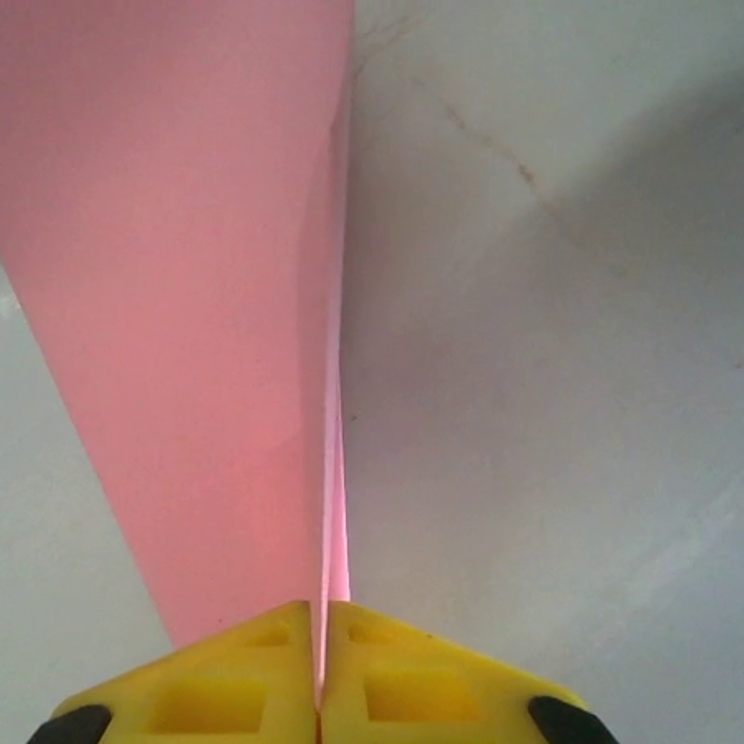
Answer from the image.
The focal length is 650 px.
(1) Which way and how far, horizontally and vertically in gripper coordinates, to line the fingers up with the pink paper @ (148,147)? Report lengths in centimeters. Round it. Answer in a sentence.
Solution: The in-plane displacement from the gripper axis to the pink paper @ (148,147) amounts to 3 centimeters left and 6 centimeters up.
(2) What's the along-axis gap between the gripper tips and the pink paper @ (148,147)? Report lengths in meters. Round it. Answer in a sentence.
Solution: Along the gripper's pointing direction, the pink paper @ (148,147) lies ahead of the fingertips by 0.06 meters.
